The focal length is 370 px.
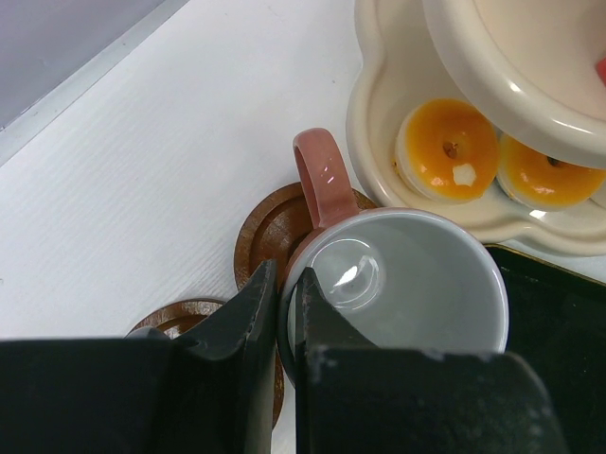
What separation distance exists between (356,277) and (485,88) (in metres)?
0.094

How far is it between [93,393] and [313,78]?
26.2 centimetres

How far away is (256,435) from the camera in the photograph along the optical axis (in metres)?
0.073

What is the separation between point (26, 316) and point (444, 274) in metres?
0.249

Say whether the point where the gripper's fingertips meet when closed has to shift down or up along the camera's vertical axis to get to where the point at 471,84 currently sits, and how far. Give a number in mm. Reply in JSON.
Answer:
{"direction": "up", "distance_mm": 69}

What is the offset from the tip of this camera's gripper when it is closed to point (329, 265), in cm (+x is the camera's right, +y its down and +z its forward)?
(1.8, -0.1, 2.4)

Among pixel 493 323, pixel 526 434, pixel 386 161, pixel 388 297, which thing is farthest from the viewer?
pixel 386 161

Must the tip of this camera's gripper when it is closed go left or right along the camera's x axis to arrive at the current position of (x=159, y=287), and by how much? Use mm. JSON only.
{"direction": "left", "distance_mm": 87}

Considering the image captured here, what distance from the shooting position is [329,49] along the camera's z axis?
0.264 m

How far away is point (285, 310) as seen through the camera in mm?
123

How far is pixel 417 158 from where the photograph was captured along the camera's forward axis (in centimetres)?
22.6

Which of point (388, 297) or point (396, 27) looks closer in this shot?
point (388, 297)

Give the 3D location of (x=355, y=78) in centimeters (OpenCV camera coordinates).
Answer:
(3.9, -10.8, 26.4)

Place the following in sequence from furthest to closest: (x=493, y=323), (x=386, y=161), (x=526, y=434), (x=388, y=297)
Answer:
(x=386, y=161)
(x=388, y=297)
(x=493, y=323)
(x=526, y=434)

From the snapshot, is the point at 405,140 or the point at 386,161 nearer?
the point at 405,140

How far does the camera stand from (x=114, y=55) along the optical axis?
256 millimetres

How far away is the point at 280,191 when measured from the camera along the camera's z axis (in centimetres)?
24.3

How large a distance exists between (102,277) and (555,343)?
1.023ft

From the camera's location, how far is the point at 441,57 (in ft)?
0.450

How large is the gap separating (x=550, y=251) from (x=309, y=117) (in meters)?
0.194

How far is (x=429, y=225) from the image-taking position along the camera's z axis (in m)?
0.130

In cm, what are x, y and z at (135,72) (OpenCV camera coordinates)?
(-11.2, -10.8, 25.0)

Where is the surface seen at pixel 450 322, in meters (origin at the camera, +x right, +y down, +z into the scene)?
(0.059, 0.036, 0.146)

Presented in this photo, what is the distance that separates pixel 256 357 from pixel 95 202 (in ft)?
0.718

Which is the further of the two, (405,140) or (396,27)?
(396,27)

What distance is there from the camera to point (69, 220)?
240 mm

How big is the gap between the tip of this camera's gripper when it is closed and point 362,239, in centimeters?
4.1
